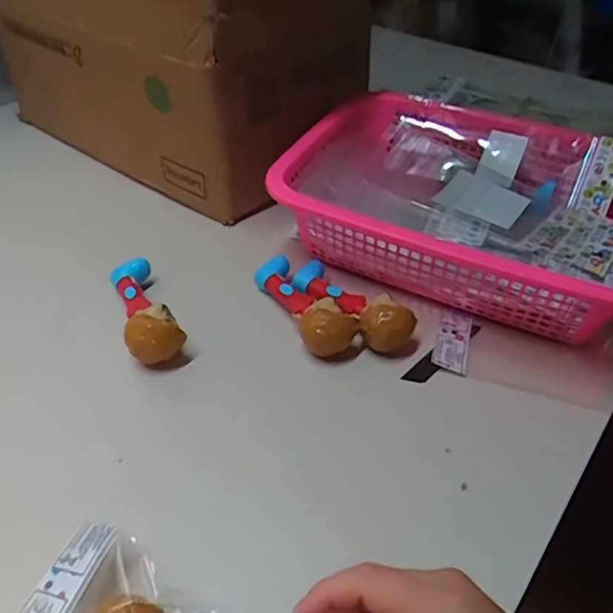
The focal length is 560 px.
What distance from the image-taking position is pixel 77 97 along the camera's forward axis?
2.149 ft

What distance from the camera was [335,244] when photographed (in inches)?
20.94

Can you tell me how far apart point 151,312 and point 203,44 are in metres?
0.246

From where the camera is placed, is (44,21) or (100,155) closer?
(44,21)

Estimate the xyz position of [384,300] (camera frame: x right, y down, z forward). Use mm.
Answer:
(66, -5, 476)

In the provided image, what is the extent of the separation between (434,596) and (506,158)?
48.7cm

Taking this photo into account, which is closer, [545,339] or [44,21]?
[545,339]

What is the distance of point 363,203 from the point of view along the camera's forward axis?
61.5cm

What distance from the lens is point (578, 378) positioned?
18.89 inches

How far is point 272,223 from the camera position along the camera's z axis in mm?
628

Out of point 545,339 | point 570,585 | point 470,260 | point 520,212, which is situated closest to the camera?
point 470,260

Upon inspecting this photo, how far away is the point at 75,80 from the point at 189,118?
0.182 metres

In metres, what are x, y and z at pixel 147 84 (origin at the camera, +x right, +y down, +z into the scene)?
(-0.158, -0.222, 0.562)

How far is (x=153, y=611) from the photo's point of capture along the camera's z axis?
0.283 m

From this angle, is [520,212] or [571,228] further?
[520,212]

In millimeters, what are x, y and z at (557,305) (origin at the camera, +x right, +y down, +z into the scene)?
(206, -1, 464)

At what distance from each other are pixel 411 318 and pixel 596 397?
0.536ft

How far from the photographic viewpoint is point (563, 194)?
624 millimetres

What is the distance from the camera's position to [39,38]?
0.641 metres

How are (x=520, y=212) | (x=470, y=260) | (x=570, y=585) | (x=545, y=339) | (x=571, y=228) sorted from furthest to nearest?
(x=570, y=585) → (x=520, y=212) → (x=571, y=228) → (x=545, y=339) → (x=470, y=260)

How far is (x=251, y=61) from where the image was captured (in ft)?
1.786

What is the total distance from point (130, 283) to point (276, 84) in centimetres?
25.7

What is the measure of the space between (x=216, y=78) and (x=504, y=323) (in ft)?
1.143
